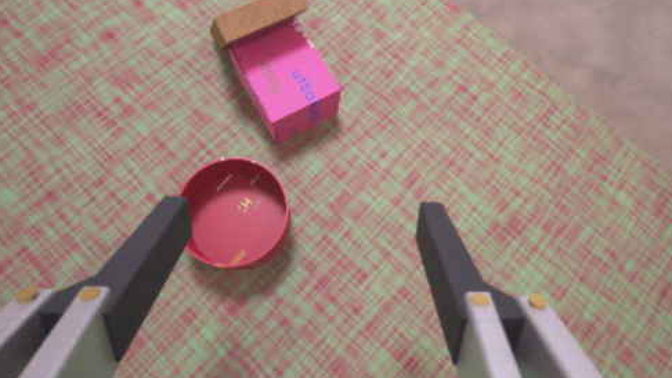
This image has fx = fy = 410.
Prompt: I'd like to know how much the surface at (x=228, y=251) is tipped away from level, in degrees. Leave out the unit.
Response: 0

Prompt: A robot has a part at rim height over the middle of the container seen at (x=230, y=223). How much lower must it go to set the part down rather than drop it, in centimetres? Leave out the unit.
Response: 3

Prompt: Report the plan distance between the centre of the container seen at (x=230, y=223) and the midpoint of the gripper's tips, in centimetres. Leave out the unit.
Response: 5

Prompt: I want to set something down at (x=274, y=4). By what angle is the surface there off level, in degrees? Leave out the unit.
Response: 33

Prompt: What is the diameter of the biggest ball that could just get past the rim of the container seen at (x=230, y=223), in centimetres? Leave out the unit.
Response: 6

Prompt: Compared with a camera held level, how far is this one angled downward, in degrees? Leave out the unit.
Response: 75

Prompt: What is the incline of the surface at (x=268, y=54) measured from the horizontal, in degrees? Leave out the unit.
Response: 0

